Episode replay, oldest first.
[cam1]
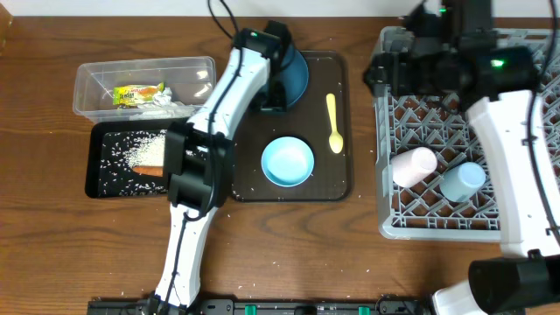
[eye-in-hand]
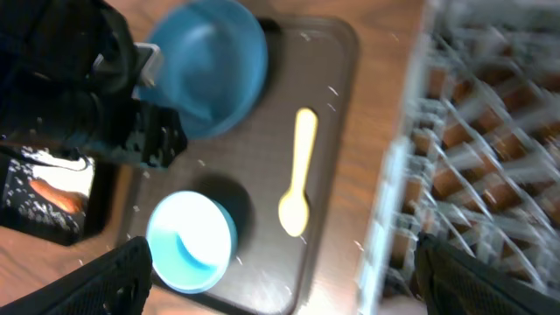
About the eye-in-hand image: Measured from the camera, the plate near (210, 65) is 431mm away.
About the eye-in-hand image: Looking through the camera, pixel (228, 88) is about 418mm away.
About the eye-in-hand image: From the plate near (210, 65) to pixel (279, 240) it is 276mm.
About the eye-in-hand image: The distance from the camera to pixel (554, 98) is 289mm.
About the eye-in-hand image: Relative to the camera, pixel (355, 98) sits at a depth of 364mm.
